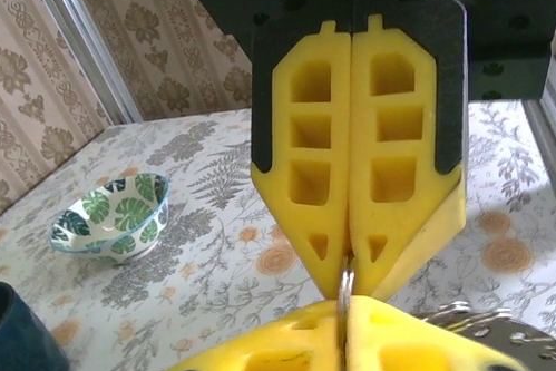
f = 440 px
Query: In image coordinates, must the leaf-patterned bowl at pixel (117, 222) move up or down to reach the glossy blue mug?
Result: down
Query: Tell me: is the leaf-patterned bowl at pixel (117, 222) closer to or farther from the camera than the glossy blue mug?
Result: farther
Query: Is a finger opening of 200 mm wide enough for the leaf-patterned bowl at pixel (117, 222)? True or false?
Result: true
